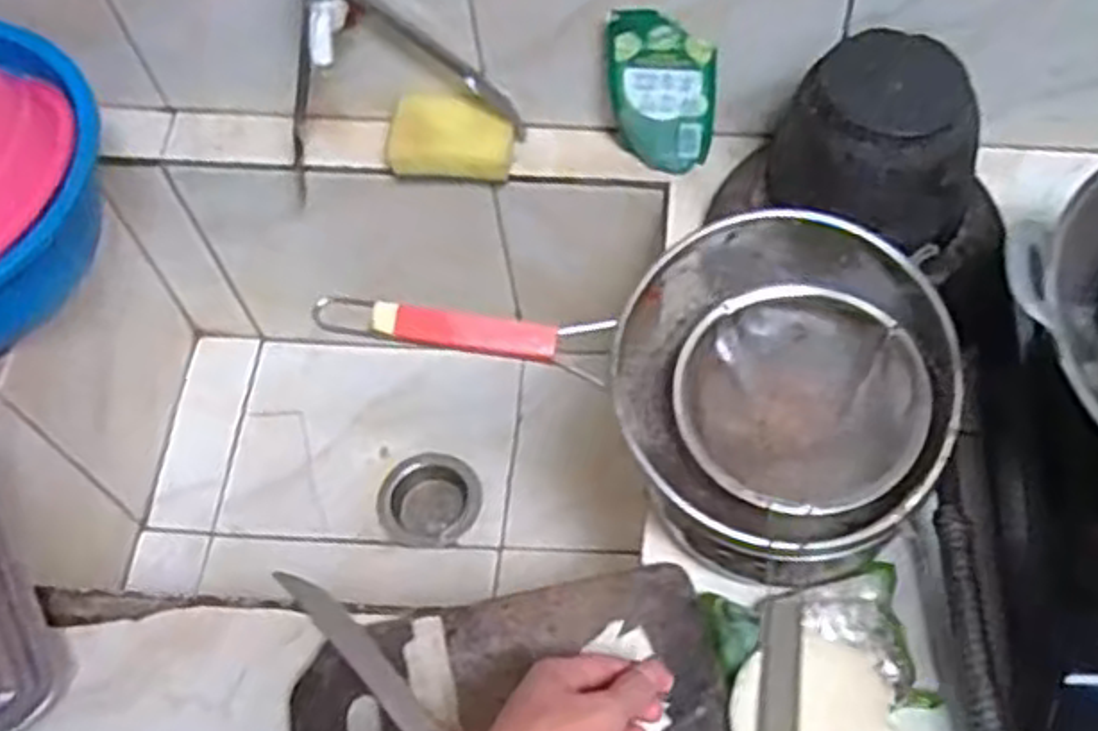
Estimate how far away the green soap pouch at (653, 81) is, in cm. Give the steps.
Opposite edges: (660, 12), (660, 172)
Physical span ~ 13.4 cm
Apparent span = 172 - 12 = 160 px
Focal length ~ 1050 px
Distance from the camera = focal length * physical span / apparent span = 1050 * 13.4 / 160 = 87.9 cm
